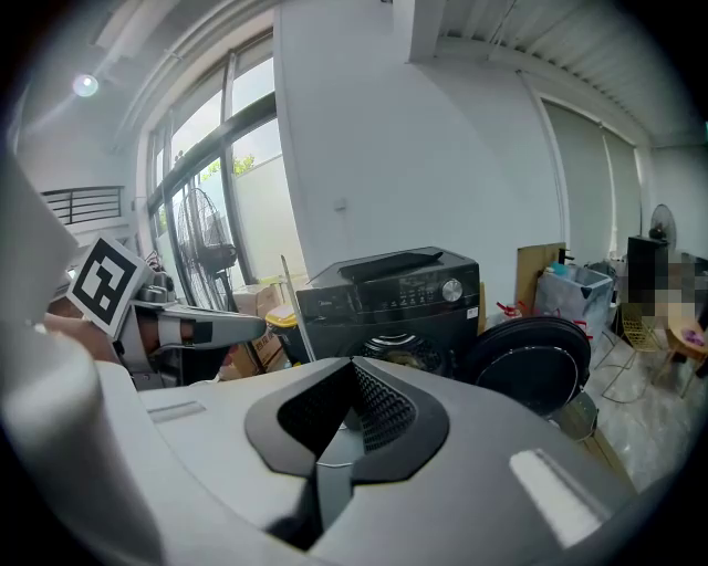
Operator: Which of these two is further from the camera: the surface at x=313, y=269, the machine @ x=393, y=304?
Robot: surface at x=313, y=269
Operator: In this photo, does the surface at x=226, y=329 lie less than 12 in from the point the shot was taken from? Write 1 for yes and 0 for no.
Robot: 1
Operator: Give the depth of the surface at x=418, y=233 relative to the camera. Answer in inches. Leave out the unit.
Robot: 42.4
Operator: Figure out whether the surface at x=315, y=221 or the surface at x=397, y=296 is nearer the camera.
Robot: surface at x=397, y=296
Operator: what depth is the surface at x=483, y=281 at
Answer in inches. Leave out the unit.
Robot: 42.4
